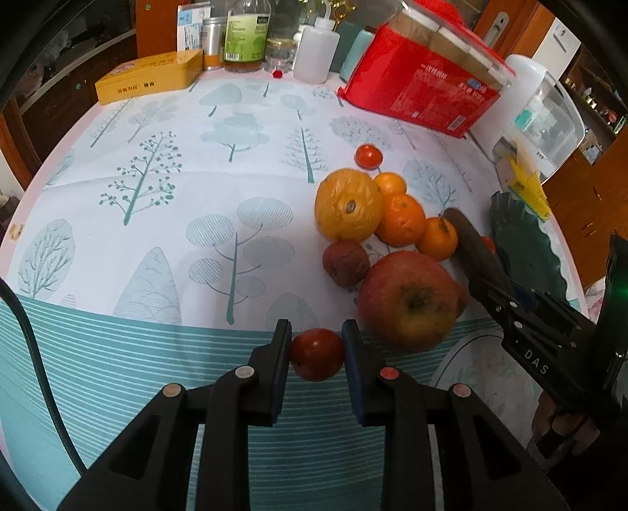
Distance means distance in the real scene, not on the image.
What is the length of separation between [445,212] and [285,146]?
0.18 metres

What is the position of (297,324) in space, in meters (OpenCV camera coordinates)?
(-0.010, 0.038, 0.154)

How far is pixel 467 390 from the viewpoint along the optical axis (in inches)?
2.45

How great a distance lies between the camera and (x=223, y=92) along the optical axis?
266mm

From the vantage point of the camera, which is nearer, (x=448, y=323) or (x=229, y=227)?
(x=448, y=323)

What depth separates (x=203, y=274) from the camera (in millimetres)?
153

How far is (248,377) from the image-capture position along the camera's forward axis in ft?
0.25

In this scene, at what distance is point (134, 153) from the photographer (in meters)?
0.18

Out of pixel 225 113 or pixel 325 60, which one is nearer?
pixel 225 113

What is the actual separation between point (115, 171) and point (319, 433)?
0.29 m

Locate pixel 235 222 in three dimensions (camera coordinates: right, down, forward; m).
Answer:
(-0.059, -0.034, 0.176)

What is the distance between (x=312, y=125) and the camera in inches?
10.25

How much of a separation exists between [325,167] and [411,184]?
10.5cm

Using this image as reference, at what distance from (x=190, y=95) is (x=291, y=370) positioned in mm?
369

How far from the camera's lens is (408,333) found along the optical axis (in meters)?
0.12

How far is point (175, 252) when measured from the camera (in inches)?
6.08

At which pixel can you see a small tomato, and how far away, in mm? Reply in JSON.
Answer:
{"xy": [317, 355], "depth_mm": 106}

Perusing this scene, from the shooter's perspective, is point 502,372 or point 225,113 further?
point 225,113
